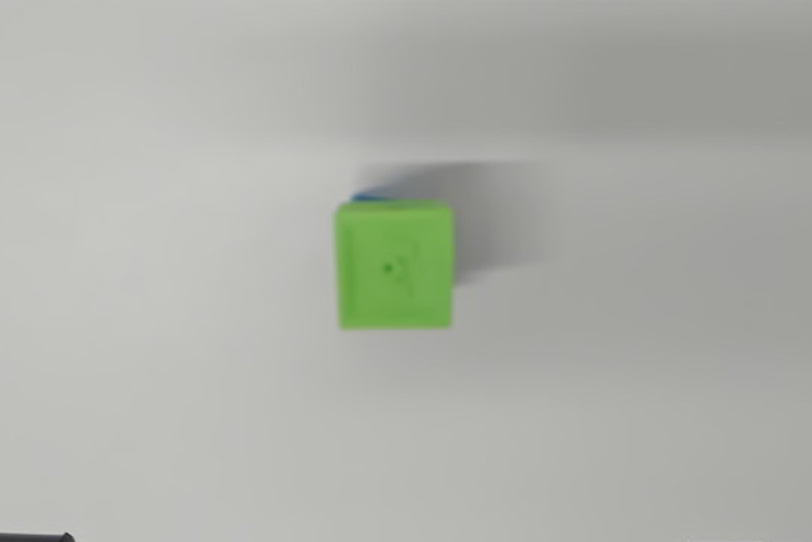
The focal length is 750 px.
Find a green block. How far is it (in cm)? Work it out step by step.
Location: (393, 244)
Edges: (338, 265), (452, 265)
Size in pixels = 452 - 338 = 114 px
Real size ≈ 5.3 cm
Depth = focal length · real size / size in pixels = 750 · 5.3 / 114 = 34.9 cm
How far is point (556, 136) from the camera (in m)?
0.430
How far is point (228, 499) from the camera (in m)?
0.498
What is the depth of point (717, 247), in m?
0.447
